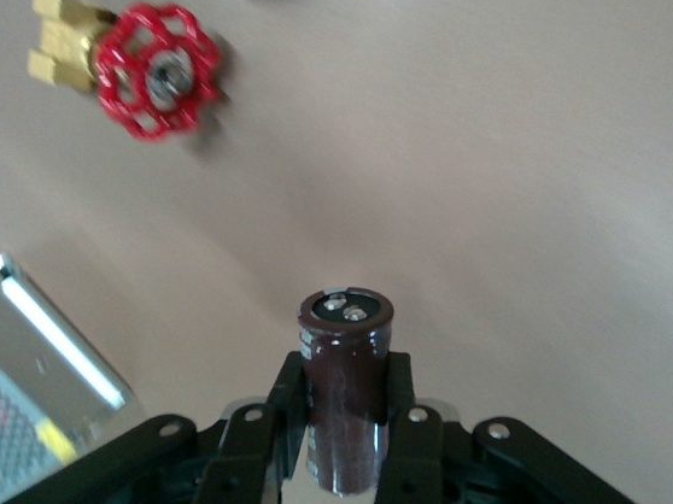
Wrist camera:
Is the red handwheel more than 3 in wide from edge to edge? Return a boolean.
false
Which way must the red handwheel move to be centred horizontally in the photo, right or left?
right
